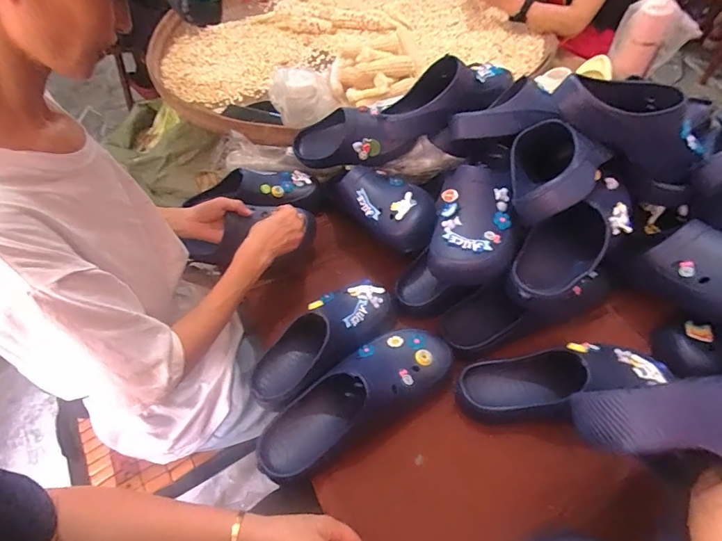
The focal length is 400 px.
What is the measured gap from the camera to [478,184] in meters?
0.573

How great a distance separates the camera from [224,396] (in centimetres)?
72.4

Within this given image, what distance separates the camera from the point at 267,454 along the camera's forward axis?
0.535 metres

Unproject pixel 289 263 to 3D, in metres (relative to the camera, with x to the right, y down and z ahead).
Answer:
(-0.139, -0.013, 0.785)

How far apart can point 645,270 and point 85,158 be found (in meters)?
0.841

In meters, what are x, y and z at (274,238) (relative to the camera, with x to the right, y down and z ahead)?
(-0.134, -0.050, 0.624)

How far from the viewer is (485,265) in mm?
549

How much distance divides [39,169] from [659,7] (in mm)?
1098

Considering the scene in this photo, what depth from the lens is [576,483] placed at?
52.5 centimetres

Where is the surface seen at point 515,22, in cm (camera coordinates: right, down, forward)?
(46.8, -75.0, 122.0)

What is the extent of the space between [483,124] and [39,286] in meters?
0.616

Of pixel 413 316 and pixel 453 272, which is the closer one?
pixel 453 272

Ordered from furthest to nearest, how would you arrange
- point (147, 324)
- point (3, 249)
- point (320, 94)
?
point (320, 94), point (147, 324), point (3, 249)

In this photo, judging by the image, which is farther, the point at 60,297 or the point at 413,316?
the point at 413,316

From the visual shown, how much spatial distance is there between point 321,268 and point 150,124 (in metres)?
1.623

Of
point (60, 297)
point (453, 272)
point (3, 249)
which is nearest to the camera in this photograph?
point (3, 249)

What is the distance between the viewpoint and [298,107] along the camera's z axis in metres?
0.896

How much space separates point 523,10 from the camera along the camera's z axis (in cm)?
115.5

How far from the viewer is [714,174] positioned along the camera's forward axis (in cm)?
57.6

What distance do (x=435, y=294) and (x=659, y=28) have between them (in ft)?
2.461

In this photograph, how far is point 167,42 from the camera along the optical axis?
1.393 meters

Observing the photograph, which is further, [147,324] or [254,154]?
[254,154]

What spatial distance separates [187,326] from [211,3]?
15.87 inches
